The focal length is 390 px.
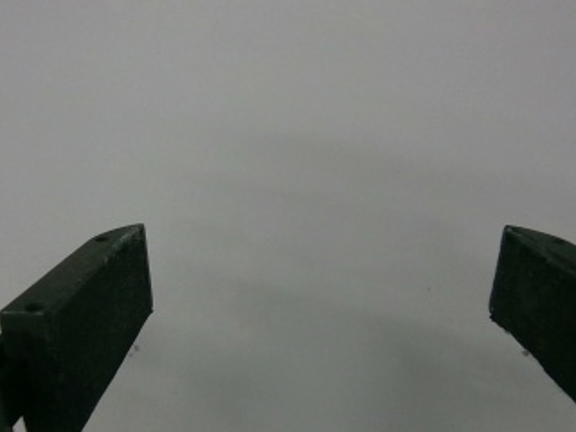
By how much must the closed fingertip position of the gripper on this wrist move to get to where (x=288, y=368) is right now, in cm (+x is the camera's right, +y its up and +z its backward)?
(-0.8, -4.0, -0.6)

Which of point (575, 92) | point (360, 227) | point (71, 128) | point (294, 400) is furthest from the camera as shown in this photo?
point (575, 92)

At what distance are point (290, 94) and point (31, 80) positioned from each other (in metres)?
0.123

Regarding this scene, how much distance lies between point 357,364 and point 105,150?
12.8 centimetres

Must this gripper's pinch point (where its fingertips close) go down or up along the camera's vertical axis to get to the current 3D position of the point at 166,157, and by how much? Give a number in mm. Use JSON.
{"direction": "up", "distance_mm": 31}

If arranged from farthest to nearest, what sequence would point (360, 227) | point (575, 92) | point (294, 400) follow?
point (575, 92)
point (360, 227)
point (294, 400)

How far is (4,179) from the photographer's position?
152mm

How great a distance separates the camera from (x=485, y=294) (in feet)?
0.440

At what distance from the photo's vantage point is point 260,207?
5.87 inches

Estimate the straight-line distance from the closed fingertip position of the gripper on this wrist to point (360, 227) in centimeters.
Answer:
3.9

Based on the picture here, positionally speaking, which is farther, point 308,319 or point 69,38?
point 69,38

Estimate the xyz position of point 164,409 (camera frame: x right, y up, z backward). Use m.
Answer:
(-0.035, -0.055, -0.111)

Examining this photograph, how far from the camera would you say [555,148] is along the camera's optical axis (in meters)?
0.171

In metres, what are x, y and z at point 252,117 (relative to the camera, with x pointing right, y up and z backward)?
(-0.016, 0.044, -0.175)

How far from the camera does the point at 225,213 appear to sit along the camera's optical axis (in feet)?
0.483

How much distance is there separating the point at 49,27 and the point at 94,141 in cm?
9.3

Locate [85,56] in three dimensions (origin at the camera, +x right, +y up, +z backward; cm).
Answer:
(-10.1, 8.0, -19.4)

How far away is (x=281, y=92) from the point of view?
18.4cm

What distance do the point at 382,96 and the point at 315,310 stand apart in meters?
0.110

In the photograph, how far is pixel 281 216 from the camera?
0.148 m

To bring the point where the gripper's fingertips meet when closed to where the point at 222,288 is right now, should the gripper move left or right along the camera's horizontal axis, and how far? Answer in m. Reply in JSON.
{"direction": "left", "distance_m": 0.030}

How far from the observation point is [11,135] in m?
0.164

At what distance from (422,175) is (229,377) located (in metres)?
0.107

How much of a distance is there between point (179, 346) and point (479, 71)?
0.190 meters

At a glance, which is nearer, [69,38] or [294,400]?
[294,400]

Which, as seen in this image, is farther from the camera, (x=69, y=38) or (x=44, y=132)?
(x=69, y=38)

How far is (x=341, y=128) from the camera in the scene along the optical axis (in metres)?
0.173
